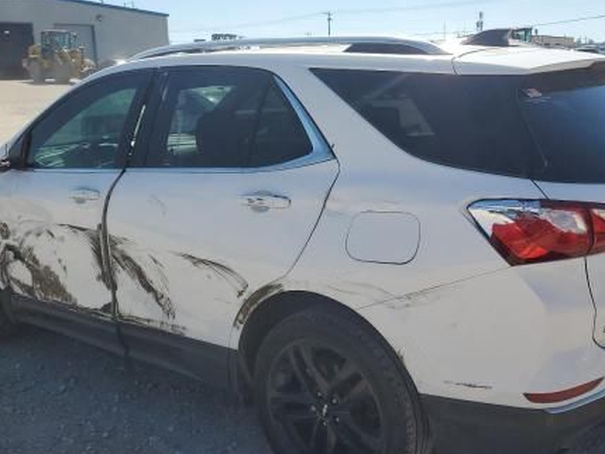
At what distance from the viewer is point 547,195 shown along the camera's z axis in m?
2.19

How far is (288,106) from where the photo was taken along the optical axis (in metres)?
2.84

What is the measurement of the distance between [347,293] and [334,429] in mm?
619

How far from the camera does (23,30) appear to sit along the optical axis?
52413 mm

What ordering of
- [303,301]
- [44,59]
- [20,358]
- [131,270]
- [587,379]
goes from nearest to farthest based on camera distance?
[587,379], [303,301], [131,270], [20,358], [44,59]

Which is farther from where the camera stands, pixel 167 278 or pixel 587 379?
pixel 167 278

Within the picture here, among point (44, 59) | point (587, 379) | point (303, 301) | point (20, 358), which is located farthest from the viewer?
point (44, 59)

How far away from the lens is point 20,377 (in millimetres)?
4050

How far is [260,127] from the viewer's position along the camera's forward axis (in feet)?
9.62

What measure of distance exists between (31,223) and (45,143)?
470mm

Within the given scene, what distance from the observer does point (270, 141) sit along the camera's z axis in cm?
286

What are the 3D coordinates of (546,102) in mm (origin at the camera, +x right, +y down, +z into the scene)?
(853, -436, 2434)

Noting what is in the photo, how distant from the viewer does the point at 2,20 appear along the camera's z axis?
5111 centimetres

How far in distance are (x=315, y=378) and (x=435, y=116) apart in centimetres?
111

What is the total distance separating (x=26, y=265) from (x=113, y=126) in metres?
1.01

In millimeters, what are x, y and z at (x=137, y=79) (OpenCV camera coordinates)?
(-823, -734, 3482)

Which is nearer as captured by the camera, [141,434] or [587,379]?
[587,379]

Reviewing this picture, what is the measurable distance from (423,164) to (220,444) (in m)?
1.73

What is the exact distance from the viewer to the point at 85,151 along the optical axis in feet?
12.1

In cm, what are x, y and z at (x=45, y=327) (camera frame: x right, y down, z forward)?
(-146, 57, 393)

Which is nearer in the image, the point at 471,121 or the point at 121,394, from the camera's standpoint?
the point at 471,121

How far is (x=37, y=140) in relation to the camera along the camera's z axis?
3.93m

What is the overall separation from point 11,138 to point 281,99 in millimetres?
1989
